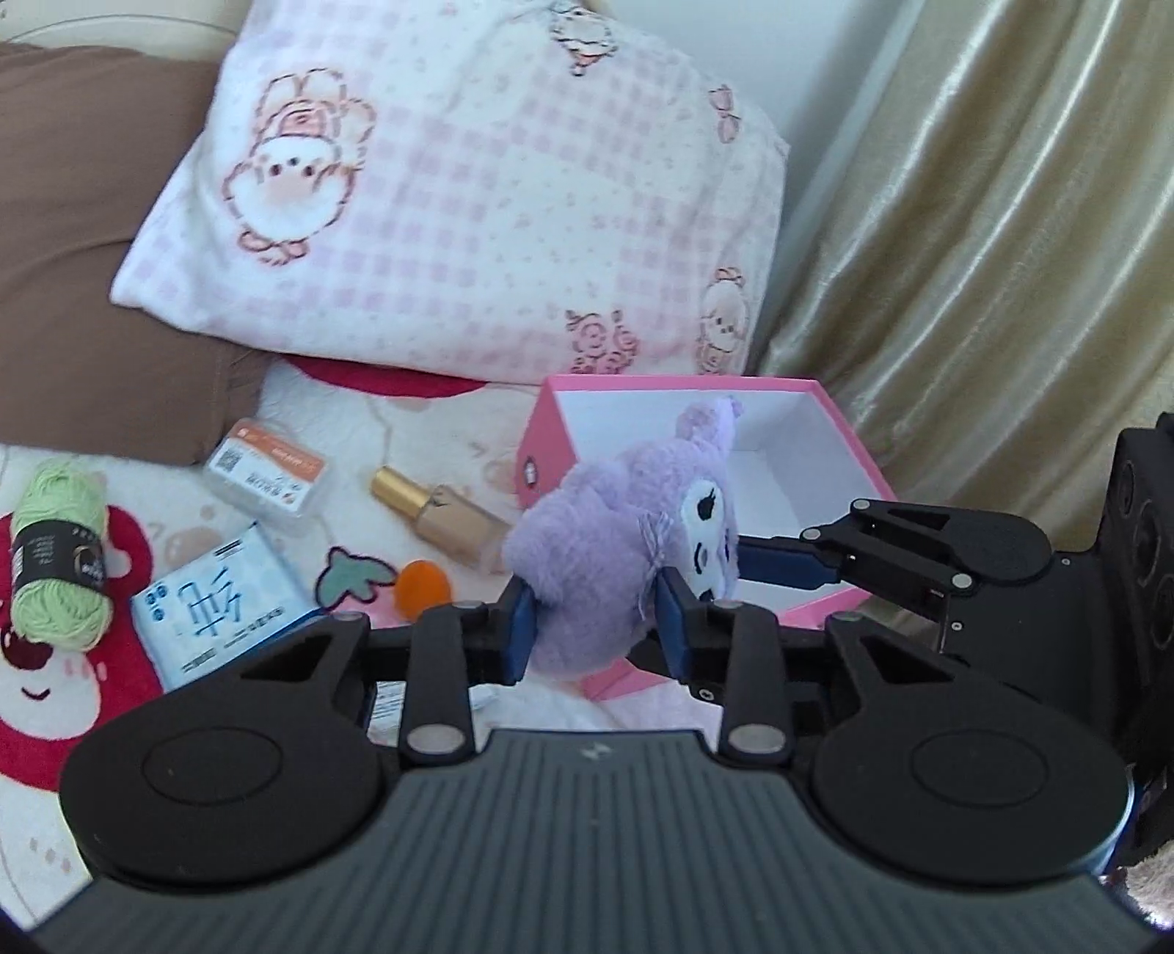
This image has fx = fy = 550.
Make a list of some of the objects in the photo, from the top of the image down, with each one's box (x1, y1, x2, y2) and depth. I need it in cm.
1. white patterned pillow: [112, 0, 787, 383], 42.9 cm
2. pink box: [515, 375, 894, 700], 53.9 cm
3. clear plastic container: [203, 418, 329, 535], 33.9 cm
4. foundation bottle: [371, 467, 510, 573], 38.7 cm
5. blue white tissue packet: [131, 523, 321, 691], 26.8 cm
6. orange ball: [393, 560, 453, 623], 33.1 cm

